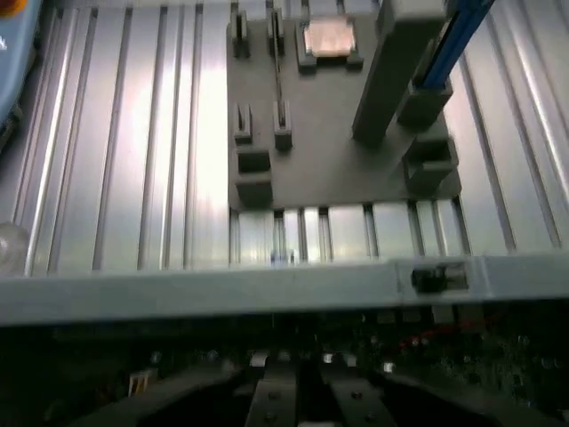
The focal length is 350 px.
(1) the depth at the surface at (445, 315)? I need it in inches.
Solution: The estimated depth of the surface at (445, 315) from the camera is 9.3 inches.
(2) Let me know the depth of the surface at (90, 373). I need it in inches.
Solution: The z-distance from the camera to the surface at (90, 373) is 8.0 inches.
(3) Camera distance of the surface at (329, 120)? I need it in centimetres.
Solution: The camera sees the surface at (329, 120) at a depth of 34.0 centimetres.
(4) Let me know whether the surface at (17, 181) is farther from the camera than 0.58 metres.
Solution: no
